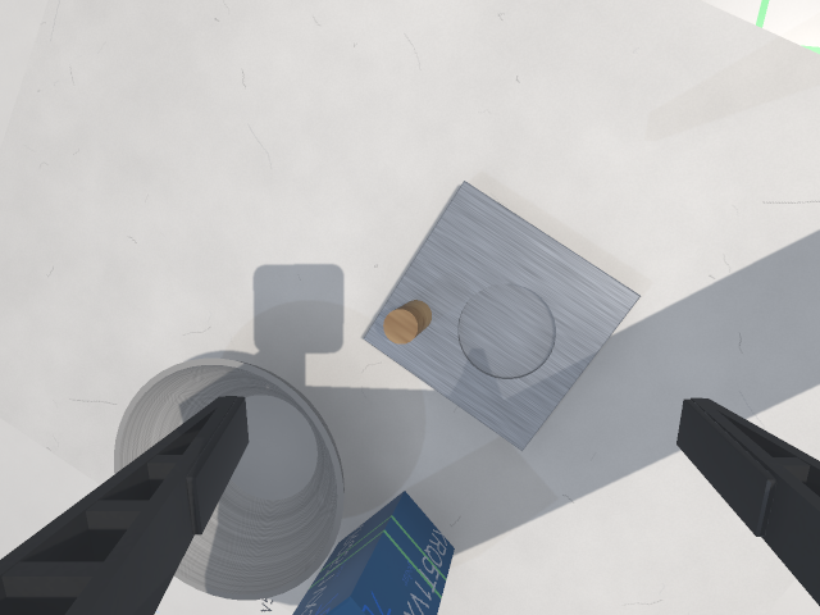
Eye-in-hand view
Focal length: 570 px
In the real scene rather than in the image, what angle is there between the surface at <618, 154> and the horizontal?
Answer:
0 degrees.
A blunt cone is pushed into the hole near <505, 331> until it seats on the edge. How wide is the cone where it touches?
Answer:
39 millimetres.
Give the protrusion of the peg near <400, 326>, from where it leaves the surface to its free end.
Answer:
28 millimetres.
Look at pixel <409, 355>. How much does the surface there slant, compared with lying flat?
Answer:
0 degrees.
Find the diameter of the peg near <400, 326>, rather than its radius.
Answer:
13 millimetres.
